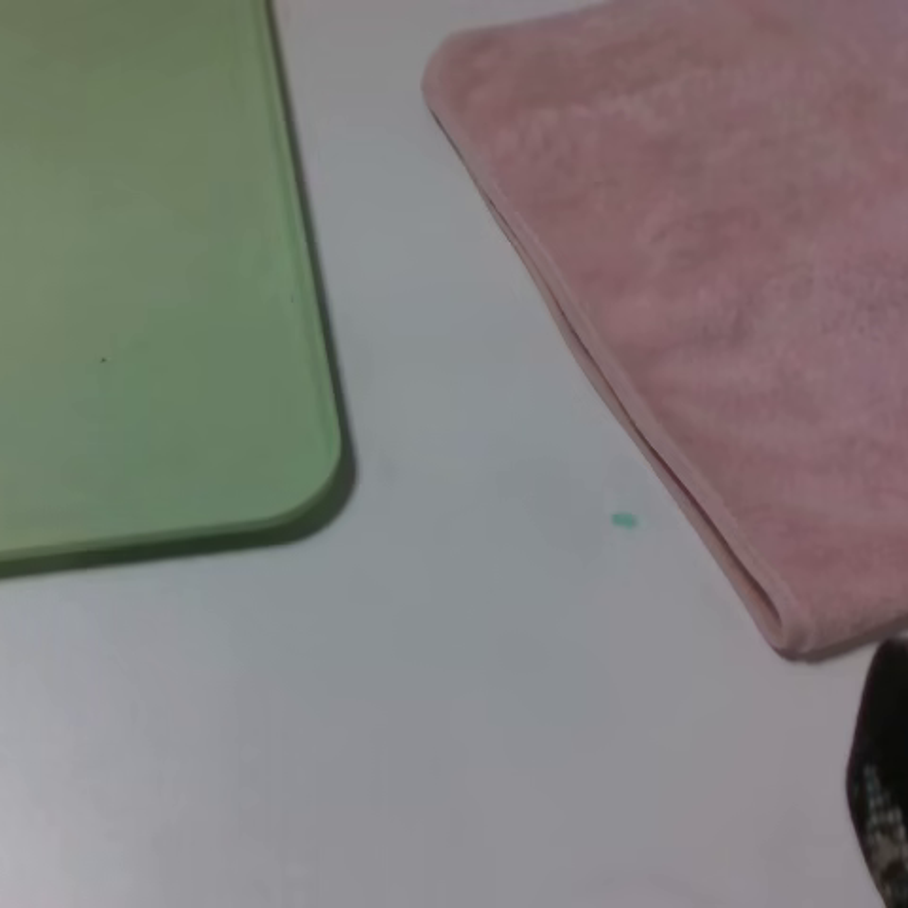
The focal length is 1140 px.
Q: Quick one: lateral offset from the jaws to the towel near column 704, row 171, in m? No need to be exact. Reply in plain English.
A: The off-center distance of the towel near column 704, row 171 from the gripper centerline is 0.13 m right.
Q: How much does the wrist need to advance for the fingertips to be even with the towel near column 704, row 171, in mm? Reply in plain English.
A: Along where the gripper points, the separation between its tips and the towel near column 704, row 171 is 319 mm.
